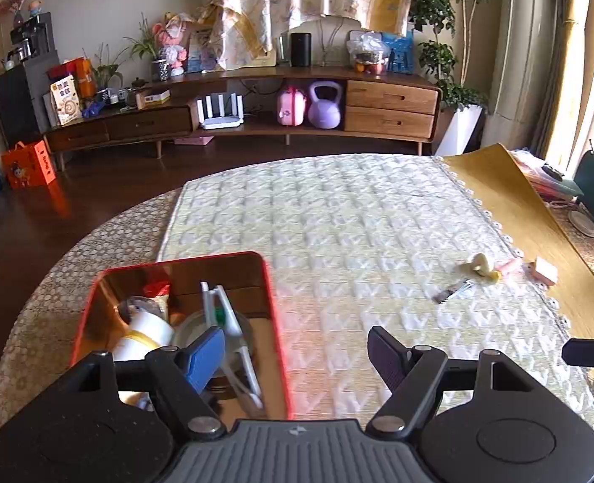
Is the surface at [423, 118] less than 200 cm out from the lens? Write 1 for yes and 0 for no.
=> 1
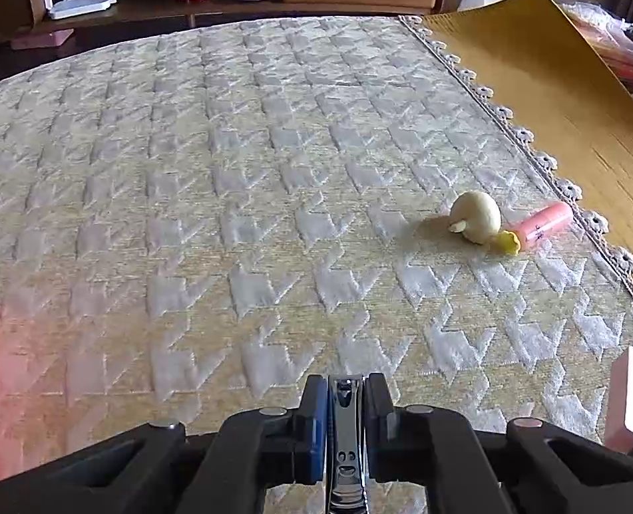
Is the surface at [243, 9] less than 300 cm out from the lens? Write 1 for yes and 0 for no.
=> 1
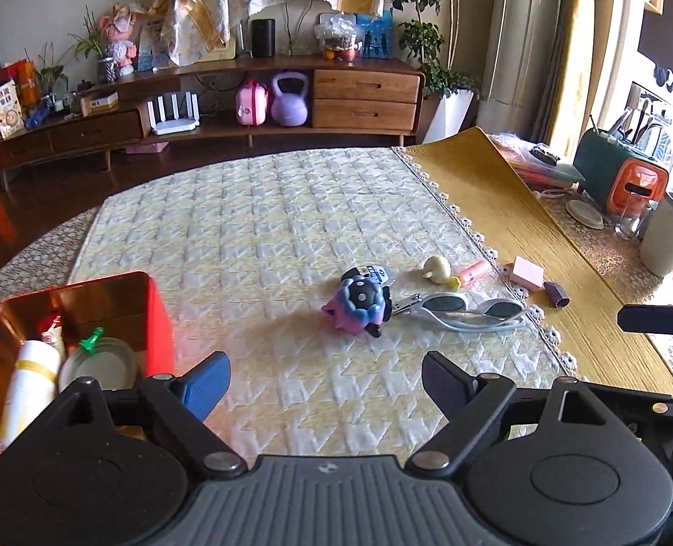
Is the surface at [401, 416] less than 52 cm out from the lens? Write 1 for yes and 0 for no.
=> 1
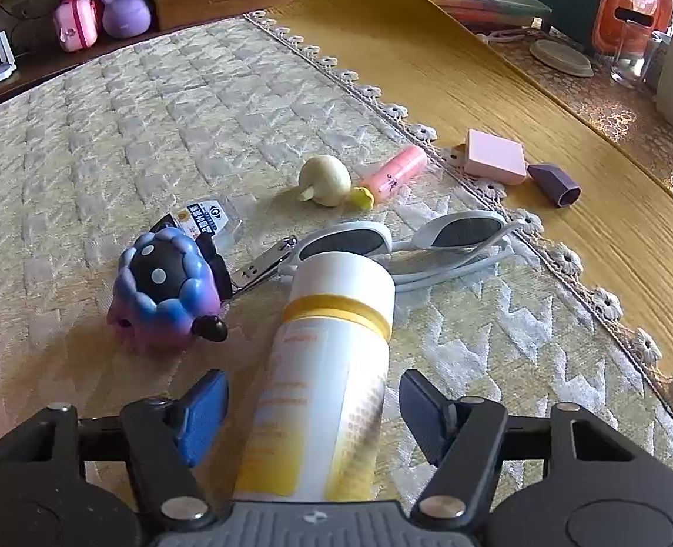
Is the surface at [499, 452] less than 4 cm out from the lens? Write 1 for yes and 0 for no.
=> 0
